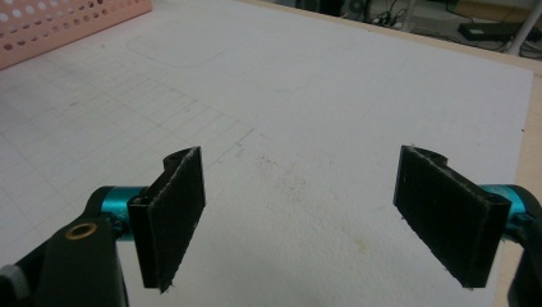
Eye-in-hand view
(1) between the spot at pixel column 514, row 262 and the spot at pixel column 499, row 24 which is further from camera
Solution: The spot at pixel column 499, row 24.
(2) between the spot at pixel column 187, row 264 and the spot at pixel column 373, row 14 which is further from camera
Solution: The spot at pixel column 373, row 14.
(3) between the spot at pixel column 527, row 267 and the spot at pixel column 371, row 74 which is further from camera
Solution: The spot at pixel column 371, row 74.
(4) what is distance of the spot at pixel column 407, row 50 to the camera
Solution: 35 centimeters.
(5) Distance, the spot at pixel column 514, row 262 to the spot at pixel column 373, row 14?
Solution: 222 centimeters.
